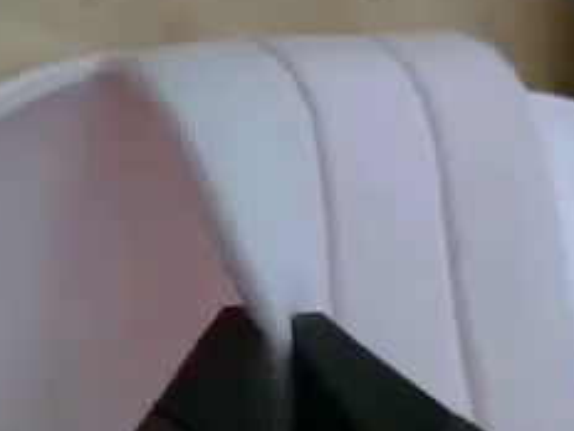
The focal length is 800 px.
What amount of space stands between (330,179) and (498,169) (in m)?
0.04

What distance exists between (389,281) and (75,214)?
53 millimetres

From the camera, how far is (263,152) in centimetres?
11.6

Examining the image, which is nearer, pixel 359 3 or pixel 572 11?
pixel 359 3

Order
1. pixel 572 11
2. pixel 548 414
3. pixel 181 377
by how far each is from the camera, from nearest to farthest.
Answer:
pixel 181 377, pixel 548 414, pixel 572 11

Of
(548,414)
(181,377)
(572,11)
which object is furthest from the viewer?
(572,11)

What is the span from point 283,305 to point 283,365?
0.01 metres

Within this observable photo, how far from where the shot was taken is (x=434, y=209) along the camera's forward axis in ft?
0.45

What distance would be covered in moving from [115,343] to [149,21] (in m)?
0.07

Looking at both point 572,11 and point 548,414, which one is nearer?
point 548,414

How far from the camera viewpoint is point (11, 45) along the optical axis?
5.29 inches

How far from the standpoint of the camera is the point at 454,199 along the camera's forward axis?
0.14 metres

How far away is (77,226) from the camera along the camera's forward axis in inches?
5.28

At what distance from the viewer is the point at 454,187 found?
0.14 m

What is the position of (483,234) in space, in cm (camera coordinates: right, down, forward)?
(3.3, 0.3, 14.2)

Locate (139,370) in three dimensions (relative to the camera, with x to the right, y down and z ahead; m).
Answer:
(-0.027, 0.028, 0.142)

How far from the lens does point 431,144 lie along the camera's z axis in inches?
5.48

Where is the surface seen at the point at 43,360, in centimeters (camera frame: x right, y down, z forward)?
(-4.1, 2.4, 13.0)

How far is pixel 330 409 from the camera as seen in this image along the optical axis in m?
0.08

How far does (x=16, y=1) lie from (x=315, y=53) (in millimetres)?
53

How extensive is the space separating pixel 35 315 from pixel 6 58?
0.04 m

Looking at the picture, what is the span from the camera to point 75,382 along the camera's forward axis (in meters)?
0.13
